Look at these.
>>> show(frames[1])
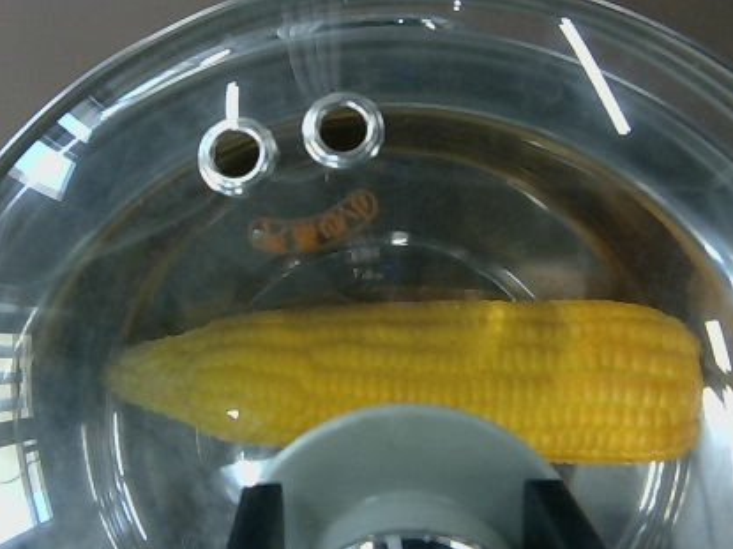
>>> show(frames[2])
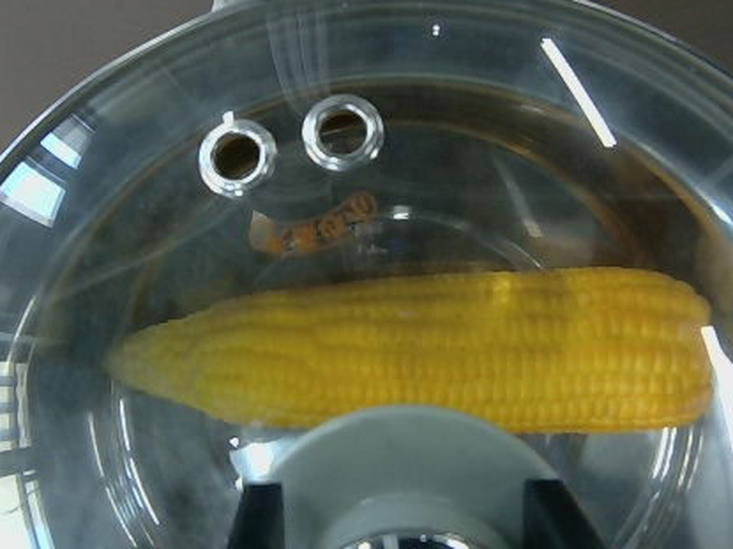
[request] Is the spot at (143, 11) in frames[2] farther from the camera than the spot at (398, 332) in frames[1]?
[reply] yes
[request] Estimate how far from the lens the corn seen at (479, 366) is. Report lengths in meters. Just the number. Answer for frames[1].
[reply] 0.234
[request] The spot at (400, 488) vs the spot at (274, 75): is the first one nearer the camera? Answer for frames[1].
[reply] yes
